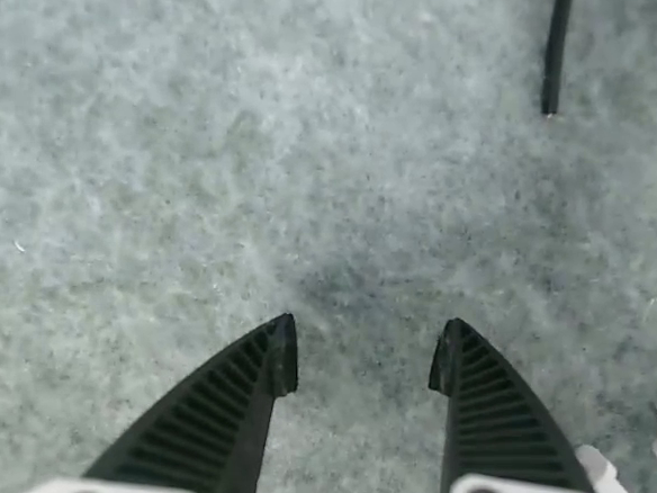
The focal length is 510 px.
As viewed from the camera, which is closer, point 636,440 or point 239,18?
point 239,18

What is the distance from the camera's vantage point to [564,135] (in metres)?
0.131

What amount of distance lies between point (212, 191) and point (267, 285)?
27 millimetres

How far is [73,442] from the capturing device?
0.439 feet

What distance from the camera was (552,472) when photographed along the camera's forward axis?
0.080m

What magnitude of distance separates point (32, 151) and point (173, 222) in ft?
0.119

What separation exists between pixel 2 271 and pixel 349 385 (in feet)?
0.301

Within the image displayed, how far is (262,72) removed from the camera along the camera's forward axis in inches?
4.90

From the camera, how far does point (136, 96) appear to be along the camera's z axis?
0.123 meters

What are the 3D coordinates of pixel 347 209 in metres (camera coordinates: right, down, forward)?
(0.005, -0.009, 0.130)

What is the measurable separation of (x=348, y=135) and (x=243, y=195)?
3.0 cm

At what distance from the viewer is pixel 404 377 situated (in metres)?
0.137

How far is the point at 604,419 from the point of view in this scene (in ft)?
0.469

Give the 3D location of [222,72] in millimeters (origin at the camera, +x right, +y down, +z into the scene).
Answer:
(-26, -42, 124)

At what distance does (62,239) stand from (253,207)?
4.7 cm

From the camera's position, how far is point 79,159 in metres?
0.125

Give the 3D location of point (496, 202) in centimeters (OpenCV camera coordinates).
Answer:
(4.4, -1.2, 13.2)

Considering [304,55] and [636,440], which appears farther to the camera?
[636,440]

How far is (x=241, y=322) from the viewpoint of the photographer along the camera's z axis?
132 mm

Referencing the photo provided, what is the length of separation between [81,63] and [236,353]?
0.253 feet
